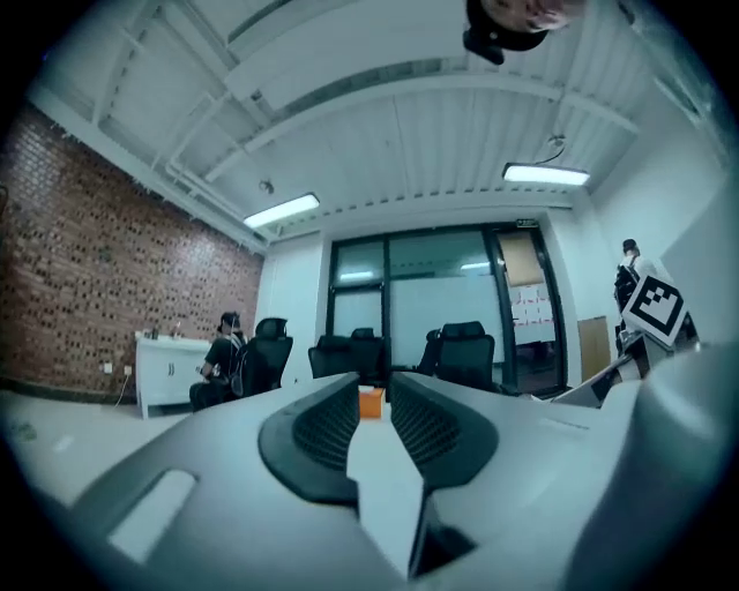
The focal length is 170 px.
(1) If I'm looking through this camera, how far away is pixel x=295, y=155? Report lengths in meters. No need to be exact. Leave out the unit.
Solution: 1.56
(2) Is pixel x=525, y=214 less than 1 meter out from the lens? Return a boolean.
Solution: false
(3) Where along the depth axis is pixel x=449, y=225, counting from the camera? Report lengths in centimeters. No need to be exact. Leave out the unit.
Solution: 246
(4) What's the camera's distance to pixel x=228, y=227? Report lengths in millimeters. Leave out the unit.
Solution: 2128
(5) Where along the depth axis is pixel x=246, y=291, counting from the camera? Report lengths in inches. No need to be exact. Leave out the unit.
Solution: 101
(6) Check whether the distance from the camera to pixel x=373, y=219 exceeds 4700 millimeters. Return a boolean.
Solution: false
